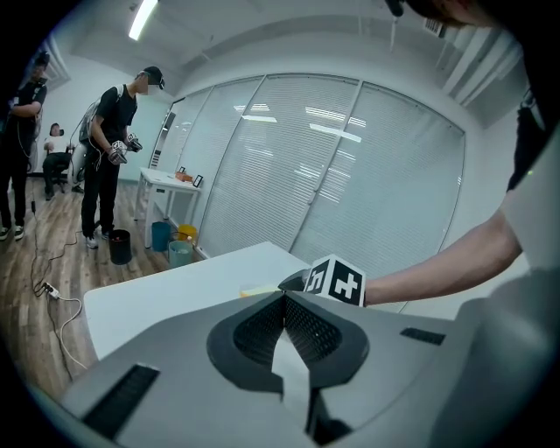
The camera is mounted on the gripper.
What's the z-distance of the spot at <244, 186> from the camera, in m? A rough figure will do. 1.20 m
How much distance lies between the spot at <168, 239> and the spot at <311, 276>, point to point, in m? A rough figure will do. 1.63 m
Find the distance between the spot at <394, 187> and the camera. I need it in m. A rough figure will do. 0.75 m
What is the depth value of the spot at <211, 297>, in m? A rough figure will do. 0.30 m
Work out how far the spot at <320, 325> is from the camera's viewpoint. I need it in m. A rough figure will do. 0.07 m
